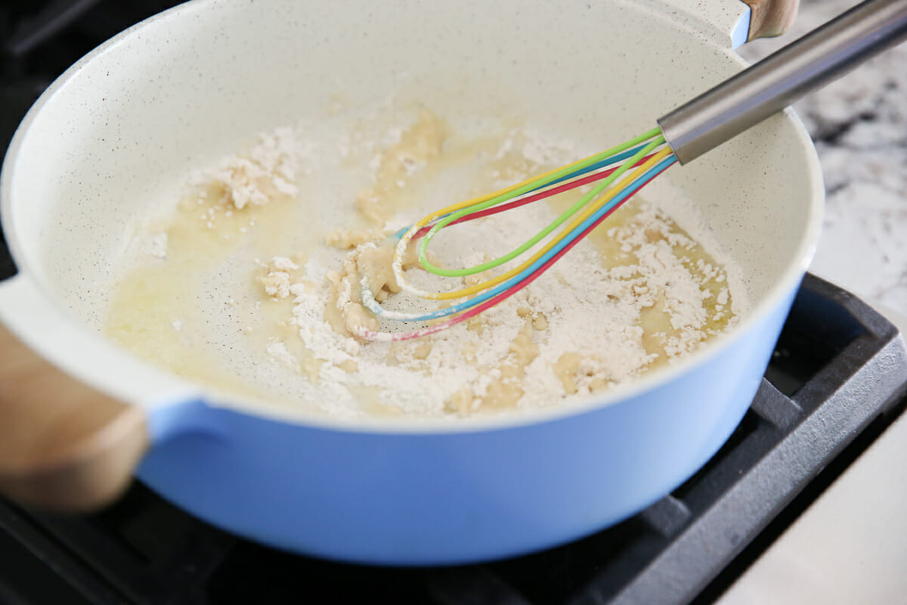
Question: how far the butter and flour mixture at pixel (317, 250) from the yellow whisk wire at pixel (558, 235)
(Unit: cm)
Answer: 8.9

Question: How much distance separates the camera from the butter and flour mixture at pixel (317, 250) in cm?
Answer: 43.0

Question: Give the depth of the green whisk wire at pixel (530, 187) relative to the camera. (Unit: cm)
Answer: 40.1

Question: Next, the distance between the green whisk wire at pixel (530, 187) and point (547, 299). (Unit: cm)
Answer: 3.7

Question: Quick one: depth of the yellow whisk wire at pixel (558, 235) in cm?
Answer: 39.8

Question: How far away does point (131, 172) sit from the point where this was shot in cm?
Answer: 42.7

